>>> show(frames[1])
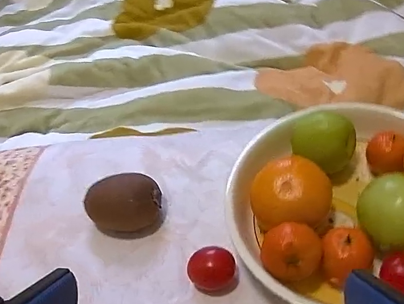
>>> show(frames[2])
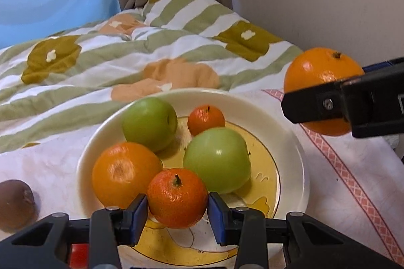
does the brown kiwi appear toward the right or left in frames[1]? left
